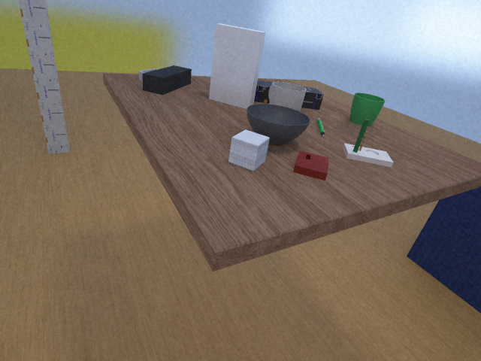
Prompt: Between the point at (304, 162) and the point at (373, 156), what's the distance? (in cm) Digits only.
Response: 17

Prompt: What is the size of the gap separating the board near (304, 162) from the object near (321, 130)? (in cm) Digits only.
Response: 13

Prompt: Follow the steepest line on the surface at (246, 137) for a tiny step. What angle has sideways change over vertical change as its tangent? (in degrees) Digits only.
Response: 88

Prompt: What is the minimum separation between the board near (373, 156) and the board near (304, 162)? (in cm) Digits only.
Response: 6

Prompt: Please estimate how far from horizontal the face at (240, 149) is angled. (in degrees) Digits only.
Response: 90

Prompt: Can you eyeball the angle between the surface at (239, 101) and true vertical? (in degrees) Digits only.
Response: 0

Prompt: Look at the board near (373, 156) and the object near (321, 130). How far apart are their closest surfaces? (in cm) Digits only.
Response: 5

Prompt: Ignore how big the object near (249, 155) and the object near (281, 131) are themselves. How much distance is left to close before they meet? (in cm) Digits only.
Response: 4

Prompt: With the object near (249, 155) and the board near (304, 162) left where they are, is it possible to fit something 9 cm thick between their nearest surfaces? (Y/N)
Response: N

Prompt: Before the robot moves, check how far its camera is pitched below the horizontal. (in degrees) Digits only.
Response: 30

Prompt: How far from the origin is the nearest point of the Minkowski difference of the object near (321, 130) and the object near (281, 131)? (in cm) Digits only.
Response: 8

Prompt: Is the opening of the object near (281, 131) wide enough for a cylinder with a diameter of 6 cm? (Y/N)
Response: Y

